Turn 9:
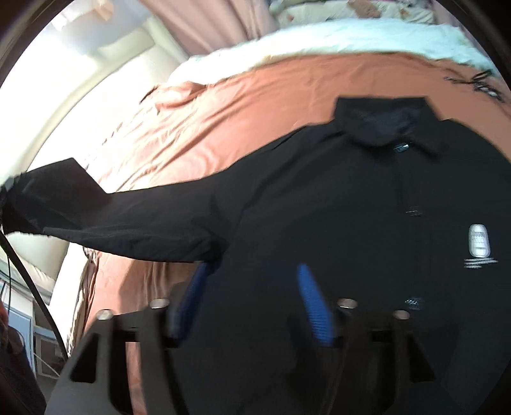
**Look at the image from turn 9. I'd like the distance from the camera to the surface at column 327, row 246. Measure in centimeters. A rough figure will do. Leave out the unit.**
21

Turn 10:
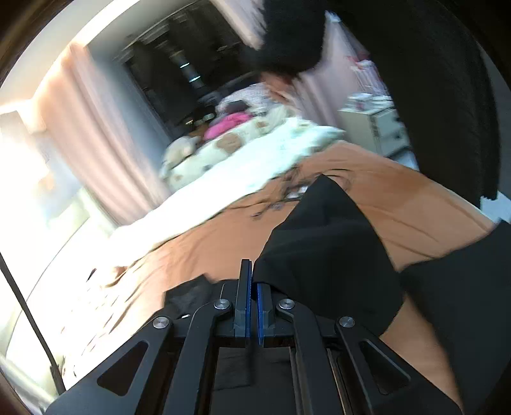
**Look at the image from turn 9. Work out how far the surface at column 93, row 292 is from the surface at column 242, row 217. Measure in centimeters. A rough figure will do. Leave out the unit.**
48

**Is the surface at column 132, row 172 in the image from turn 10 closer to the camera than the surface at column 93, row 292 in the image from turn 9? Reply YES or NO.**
NO

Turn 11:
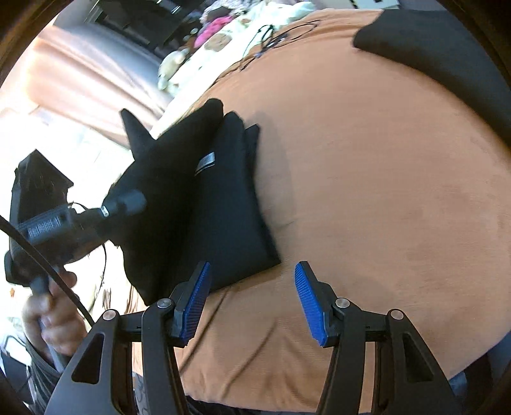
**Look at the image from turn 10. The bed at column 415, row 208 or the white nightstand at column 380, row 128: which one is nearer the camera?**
bed

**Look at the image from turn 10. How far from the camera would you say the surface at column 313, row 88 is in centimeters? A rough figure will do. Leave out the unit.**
110

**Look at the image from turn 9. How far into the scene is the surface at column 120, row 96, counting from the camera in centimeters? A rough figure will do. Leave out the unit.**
85

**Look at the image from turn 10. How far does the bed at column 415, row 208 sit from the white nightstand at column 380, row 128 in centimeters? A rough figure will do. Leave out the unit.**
90

